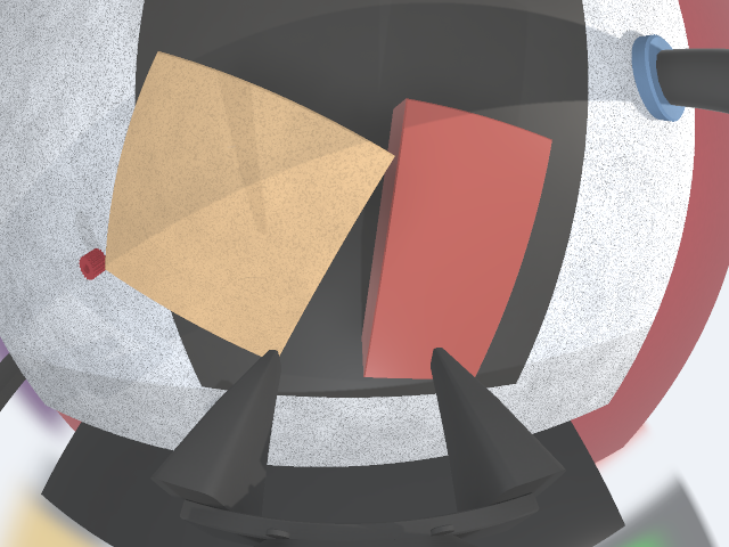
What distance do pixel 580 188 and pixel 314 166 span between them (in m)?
0.216

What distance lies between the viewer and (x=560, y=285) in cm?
22.2

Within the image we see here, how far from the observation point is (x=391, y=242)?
0.485 ft

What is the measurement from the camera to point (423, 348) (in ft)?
0.594

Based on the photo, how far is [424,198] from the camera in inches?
5.44

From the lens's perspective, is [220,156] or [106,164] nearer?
[220,156]

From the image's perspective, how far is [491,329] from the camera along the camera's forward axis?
0.583 feet

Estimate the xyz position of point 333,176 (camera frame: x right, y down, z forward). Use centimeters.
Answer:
(-1.2, -3.6, 10.1)

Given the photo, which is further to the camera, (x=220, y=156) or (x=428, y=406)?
(x=428, y=406)

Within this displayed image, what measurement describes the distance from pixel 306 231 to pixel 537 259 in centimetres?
19.4

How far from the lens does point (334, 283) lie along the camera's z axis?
0.692ft

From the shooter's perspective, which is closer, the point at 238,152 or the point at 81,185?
the point at 238,152

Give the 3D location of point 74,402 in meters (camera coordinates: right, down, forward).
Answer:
(-0.573, 0.256, 0.310)

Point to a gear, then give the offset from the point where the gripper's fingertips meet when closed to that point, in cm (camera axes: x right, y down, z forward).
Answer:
[93,263], offset (-24.0, -4.4, 6.2)

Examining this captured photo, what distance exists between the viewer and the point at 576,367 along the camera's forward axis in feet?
0.912

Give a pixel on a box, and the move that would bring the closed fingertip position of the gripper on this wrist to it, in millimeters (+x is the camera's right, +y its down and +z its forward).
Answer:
(232, 201), offset (-49, -64, -10)

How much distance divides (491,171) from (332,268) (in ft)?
0.413

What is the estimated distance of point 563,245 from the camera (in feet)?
0.668

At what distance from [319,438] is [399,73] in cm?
36.9
